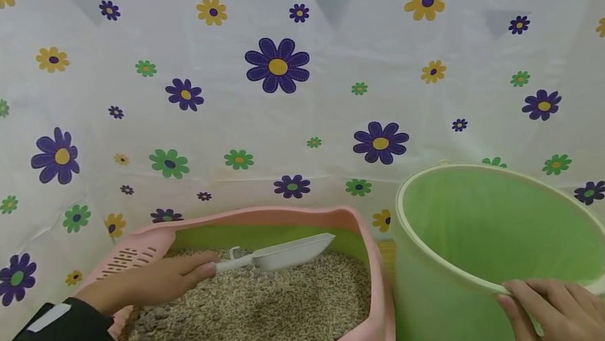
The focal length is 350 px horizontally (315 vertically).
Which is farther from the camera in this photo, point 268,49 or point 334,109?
point 334,109

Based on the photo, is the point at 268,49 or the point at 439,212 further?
the point at 439,212

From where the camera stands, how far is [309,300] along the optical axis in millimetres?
632

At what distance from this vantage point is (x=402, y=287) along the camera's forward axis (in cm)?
49.8

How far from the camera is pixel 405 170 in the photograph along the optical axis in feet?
2.138

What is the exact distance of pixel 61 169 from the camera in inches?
23.70

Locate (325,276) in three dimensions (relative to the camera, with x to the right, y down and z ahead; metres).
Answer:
(0.045, 0.219, 0.674)

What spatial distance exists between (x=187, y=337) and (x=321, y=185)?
13.78 inches

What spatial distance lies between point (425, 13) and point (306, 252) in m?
0.401

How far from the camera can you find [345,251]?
69.6 centimetres

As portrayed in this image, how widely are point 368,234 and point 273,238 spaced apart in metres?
0.222

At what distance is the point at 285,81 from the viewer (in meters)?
0.543

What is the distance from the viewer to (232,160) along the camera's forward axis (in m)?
0.652

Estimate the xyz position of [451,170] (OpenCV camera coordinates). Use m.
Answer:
(0.236, 0.001, 0.539)

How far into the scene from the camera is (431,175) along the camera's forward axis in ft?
1.792

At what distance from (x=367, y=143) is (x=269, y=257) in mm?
278

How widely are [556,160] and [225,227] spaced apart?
636 mm

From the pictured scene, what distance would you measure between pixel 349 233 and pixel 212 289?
27.1cm

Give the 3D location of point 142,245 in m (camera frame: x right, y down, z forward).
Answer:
(-0.272, 0.142, 0.650)

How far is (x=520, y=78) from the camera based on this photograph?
0.517 meters
